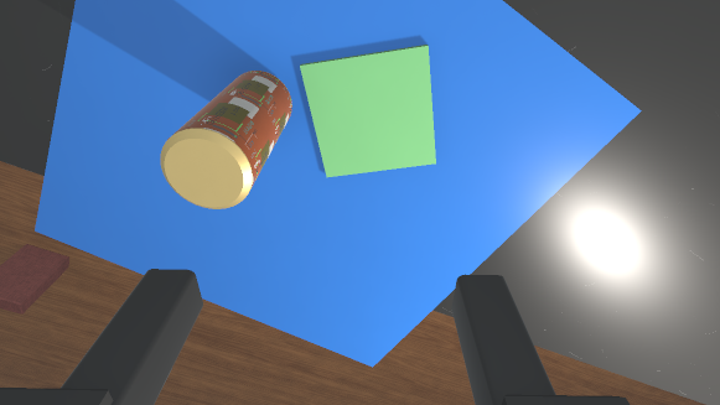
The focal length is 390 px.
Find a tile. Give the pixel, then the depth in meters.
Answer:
[372,110], 0.336 meters

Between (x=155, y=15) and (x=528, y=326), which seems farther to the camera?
(x=528, y=326)

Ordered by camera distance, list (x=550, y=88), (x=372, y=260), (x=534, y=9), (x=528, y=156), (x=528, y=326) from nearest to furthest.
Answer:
1. (x=534, y=9)
2. (x=550, y=88)
3. (x=528, y=156)
4. (x=372, y=260)
5. (x=528, y=326)

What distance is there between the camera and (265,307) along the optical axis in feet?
1.58

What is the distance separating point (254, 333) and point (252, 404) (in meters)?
0.60

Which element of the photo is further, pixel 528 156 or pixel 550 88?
pixel 528 156

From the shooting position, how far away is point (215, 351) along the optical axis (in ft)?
6.18

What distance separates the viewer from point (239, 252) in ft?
1.43

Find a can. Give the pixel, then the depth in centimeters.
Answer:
[227, 141], 22.0 centimeters

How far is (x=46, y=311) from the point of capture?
1777 mm

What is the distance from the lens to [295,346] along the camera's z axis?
1842 millimetres

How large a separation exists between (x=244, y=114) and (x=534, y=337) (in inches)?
17.52

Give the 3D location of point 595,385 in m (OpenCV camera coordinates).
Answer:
(1.185, 0.922, 1.921)

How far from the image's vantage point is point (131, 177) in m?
0.39

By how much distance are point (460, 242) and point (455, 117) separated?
0.459 feet

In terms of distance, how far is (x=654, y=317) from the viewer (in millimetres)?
464

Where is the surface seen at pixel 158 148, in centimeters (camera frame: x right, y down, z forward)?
(-18.8, -5.1, 37.1)

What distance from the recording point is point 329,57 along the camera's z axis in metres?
0.32

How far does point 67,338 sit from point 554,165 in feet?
7.49
